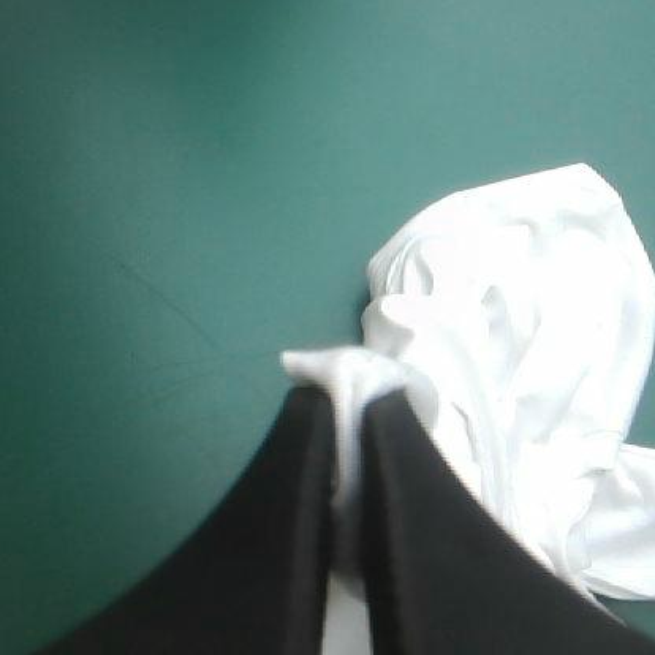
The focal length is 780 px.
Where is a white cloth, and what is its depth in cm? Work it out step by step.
Pixel: (513, 310)
Edges: (498, 183), (605, 593)
Size in the image = √((605 - 498)² + (593 - 183)²) = 424 px
Actual size ≈ 23.4 cm
Distance from the camera = focal length × actual size / size in the image = 780 × 23.4 / 424 = 43.0 cm
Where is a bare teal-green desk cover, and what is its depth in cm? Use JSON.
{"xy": [133, 171], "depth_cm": 48.0}
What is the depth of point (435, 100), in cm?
53.2
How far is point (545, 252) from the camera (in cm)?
45.1
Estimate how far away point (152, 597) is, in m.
0.066
